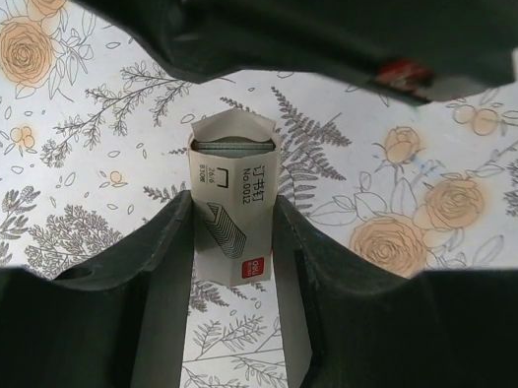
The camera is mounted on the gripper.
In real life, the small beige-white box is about 0.063 metres long.
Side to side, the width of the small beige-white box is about 0.028 metres.
